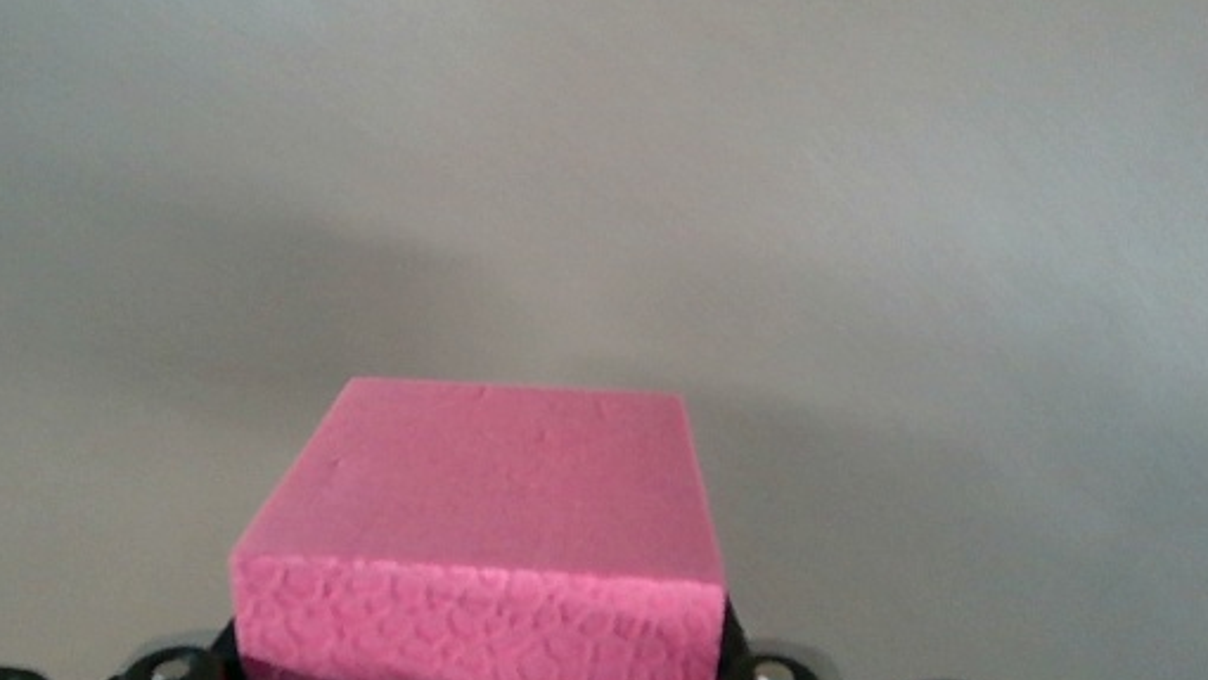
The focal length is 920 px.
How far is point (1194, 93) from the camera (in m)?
0.266
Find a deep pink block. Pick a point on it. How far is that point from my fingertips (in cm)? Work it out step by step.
Where the fingertips would meet: pixel (499, 615), depth ≈ 16.4 cm
Deep pink block: pixel (479, 576), depth ≈ 11.2 cm
Ahead = object depth - fingertip depth = 11.2 - 16.4 = -5.2 cm
Right of the fingertips ≈ 0.1 cm
Down from the fingertips ≈ -2.5 cm
Total distance = √(ahead² + right² + down²) = √((-5.2)² + 0.1² + (-2.5)²) = 5.8 cm
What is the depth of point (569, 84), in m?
0.276
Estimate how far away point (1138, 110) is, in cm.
26.8
